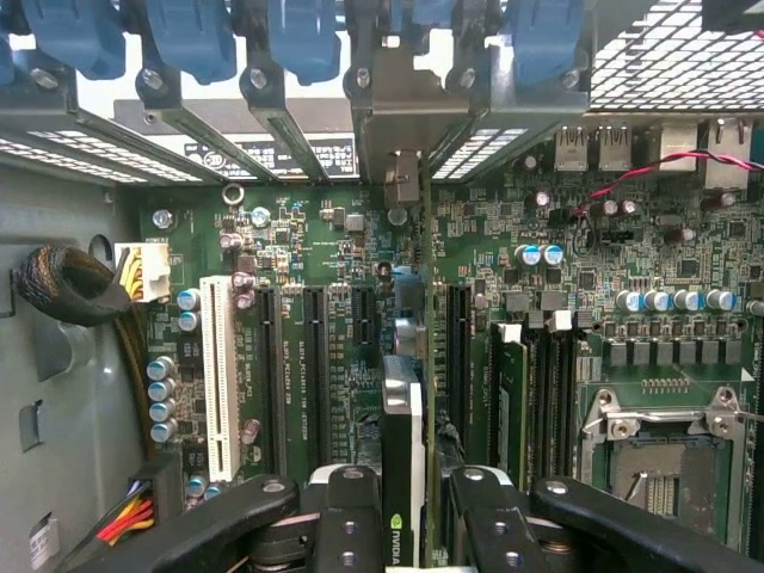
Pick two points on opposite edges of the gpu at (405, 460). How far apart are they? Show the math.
Actual span ~ 1.3 cm
Edges: (382, 461), (425, 460)
Span in pixels = sqrt((425 - 382)**2 + (461 - 460)**2) = 43 px
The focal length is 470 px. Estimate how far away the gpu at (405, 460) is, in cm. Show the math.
Depth = focal length * actual span / span in pixels = 470 * 1.3 / 43 = 14.2 cm
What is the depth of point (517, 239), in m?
0.204
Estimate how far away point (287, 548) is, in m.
0.090
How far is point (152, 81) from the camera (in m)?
0.089
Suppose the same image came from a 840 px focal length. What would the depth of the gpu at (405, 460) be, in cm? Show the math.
Depth = focal length * actual span / span in pixels = 840 * 1.3 / 43 = 25.4 cm
